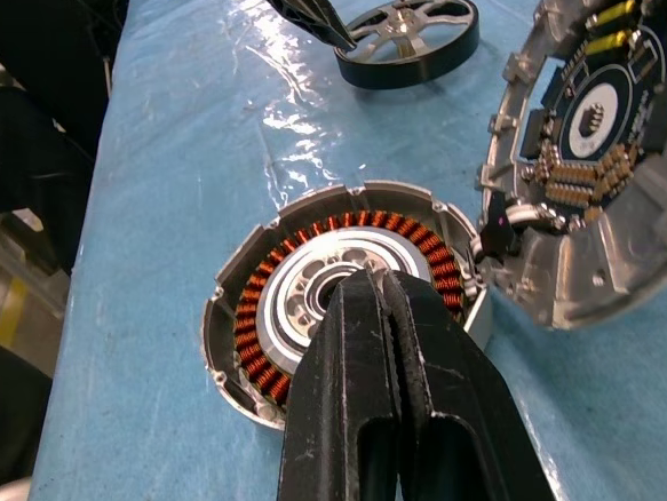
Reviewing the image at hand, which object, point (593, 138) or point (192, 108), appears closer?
point (593, 138)

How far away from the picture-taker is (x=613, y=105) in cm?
9.9

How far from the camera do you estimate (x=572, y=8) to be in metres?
0.115

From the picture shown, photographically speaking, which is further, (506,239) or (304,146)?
(304,146)

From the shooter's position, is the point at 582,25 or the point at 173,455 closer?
the point at 582,25

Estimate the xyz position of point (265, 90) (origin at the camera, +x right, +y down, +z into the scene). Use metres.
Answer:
(-0.049, -0.116, 0.328)

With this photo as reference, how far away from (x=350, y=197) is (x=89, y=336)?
15.2 centimetres

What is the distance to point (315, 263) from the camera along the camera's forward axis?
165mm

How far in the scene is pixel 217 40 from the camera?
0.429 m

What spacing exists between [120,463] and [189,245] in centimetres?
11.0

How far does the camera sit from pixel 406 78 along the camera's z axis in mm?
252

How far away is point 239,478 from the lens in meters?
0.157

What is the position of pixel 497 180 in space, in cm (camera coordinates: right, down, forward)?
(5.1, -2.2, 14.2)

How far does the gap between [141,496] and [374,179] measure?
0.167 metres

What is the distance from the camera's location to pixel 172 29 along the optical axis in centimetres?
50.2

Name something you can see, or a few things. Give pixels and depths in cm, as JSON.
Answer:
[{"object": "motor housing", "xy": [283, 299], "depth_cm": 15.9}]

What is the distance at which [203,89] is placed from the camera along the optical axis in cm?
36.7

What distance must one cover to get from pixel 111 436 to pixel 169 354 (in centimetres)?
3.9
